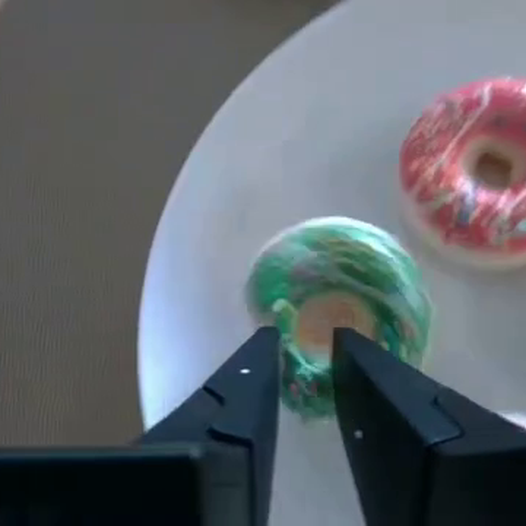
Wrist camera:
Shift the hand to face the tiny green donut at [339, 298]: how much over and up or down?
Right by 7 millimetres, up by 8 millimetres
Across and up/down, how far is the red-pink tiny donut at [498, 146] from where the TCP is pointing?
Right by 47 millimetres, up by 42 millimetres
Tool tip moves 40 millimetres along its heading. Still short of the red-pink tiny donut at [498, 146] afterwards?
No
